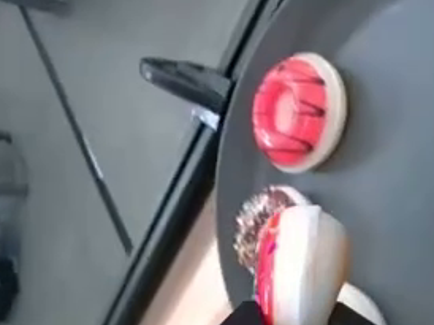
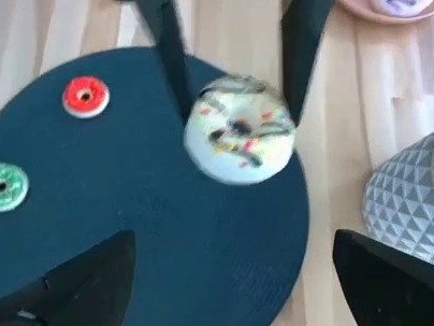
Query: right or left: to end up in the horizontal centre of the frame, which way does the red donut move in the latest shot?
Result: right
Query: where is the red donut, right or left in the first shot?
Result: right
